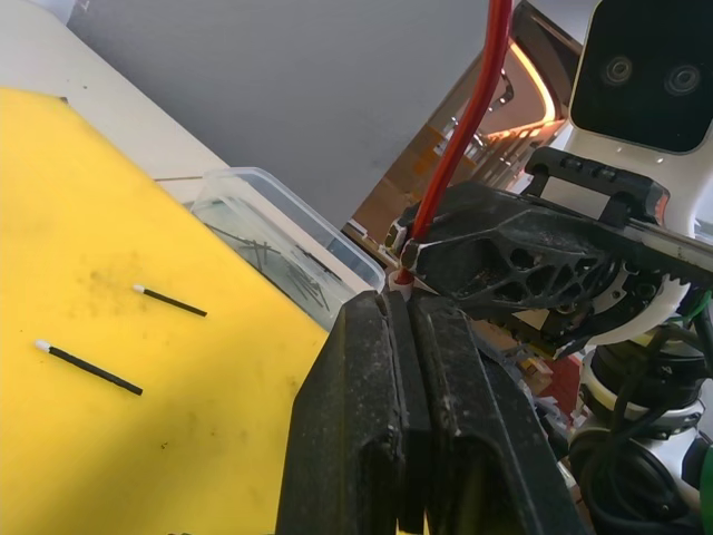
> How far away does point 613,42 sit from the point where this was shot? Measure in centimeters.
12.6 centimetres
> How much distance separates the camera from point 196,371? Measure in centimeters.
27.4 centimetres
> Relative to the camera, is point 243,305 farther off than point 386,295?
Yep
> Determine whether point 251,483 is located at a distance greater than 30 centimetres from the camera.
Nope
